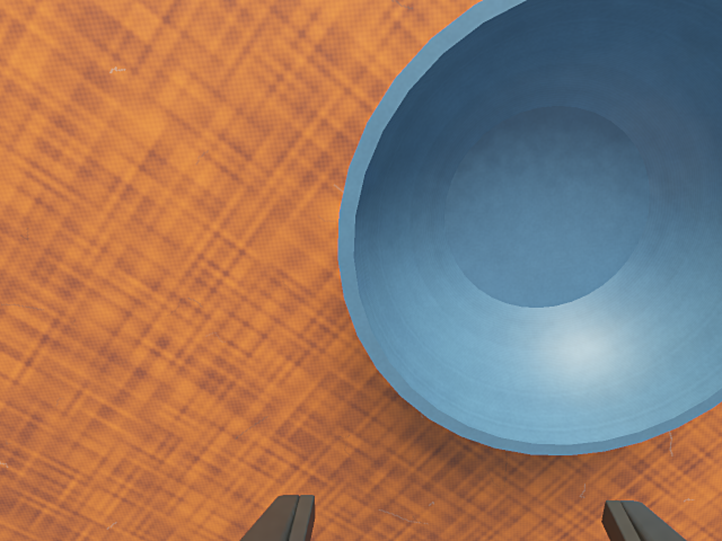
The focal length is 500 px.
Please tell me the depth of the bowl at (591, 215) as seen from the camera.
approximately 118 millimeters
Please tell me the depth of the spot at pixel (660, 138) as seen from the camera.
approximately 108 millimeters
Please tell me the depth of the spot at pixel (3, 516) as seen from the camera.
approximately 163 millimeters
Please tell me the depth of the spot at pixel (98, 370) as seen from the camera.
approximately 143 millimeters
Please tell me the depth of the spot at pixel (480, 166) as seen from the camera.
approximately 115 millimeters
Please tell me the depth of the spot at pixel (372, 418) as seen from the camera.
approximately 146 millimeters
